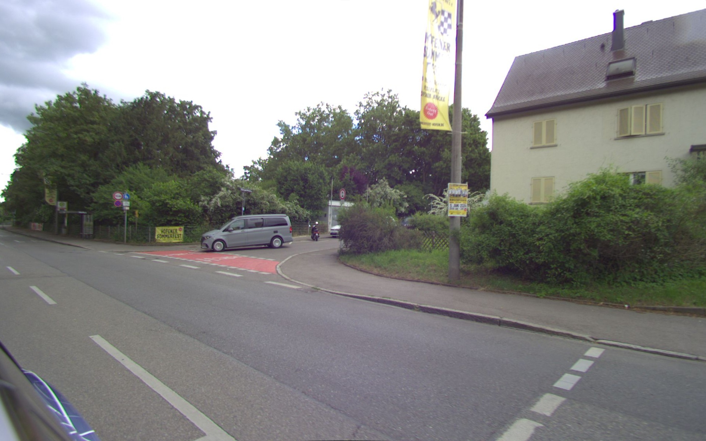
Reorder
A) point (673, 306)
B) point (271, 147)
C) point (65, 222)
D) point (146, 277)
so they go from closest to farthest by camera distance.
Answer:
point (673, 306), point (146, 277), point (65, 222), point (271, 147)

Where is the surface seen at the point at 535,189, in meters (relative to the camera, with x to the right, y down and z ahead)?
(9.81, -1.53, 19.13)

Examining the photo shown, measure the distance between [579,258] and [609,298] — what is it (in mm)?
1061

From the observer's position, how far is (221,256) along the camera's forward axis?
1905 centimetres

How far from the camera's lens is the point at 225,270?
14.0 meters

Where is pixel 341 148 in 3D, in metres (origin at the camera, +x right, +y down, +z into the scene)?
(-0.95, -10.53, 56.07)

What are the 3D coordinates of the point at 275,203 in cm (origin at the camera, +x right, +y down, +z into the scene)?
(-536, -115, 2751)

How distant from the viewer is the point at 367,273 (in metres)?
12.1

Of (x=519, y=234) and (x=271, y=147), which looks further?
(x=271, y=147)

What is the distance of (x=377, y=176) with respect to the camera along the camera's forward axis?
5397 cm

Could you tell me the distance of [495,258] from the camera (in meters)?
9.55

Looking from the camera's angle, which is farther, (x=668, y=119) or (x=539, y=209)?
(x=668, y=119)

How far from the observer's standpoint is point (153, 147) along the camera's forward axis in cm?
3296

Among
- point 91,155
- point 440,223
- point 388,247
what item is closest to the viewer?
point 388,247

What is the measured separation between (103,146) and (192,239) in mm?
16658

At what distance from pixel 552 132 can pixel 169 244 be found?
23.7m

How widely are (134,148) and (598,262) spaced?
127ft

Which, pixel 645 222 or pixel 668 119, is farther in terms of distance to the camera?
pixel 668 119

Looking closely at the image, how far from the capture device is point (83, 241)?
31.4 meters

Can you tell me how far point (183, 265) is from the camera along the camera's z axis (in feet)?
50.1

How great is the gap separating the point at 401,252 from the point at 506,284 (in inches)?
242

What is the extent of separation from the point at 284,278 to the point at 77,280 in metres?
6.01

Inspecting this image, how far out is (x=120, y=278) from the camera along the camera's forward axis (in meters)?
11.4
